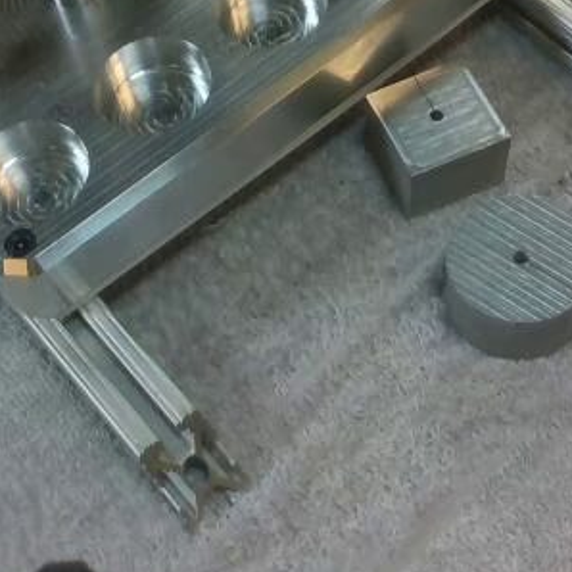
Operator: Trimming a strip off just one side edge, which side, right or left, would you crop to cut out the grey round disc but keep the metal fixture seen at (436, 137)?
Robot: Right
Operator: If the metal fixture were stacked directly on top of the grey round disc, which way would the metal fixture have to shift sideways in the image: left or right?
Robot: Right
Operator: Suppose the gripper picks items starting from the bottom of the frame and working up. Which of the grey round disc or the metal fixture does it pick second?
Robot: The metal fixture
